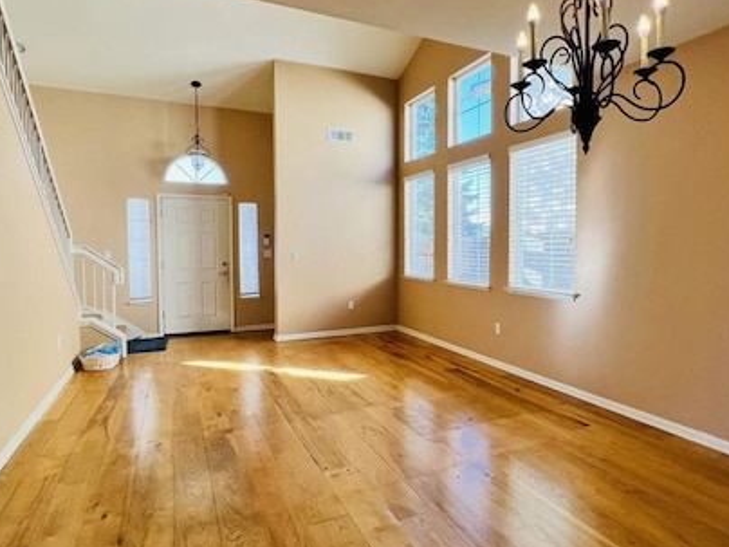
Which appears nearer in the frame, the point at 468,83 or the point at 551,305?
the point at 551,305

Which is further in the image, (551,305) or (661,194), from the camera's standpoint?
(551,305)

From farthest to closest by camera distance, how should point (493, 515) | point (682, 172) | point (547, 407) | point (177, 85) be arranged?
point (177, 85), point (547, 407), point (682, 172), point (493, 515)

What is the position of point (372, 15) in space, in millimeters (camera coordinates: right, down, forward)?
(69, -1650, 2937)

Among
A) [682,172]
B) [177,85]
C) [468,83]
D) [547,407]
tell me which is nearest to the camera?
[682,172]

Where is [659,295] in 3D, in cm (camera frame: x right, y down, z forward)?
(211, 15, 311)

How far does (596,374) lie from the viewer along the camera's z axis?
360 centimetres

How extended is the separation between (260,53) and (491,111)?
10.2ft

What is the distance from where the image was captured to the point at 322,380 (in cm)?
451

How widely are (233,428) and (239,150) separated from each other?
509 cm

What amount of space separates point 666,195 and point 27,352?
464 cm

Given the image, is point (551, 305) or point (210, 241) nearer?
point (551, 305)

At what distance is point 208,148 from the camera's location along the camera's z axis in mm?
7219

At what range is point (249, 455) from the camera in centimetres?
296

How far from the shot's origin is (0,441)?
2.93m

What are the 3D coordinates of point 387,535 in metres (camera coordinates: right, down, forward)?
(0.11, 1.17, 2.09)

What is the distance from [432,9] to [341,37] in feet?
10.9

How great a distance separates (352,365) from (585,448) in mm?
2635

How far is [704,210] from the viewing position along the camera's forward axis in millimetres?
2819

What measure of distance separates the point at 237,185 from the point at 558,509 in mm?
6437

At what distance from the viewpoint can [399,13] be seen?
2.88 meters

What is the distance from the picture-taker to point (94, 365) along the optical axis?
16.5 ft

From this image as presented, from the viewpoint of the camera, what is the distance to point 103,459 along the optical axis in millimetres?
2977
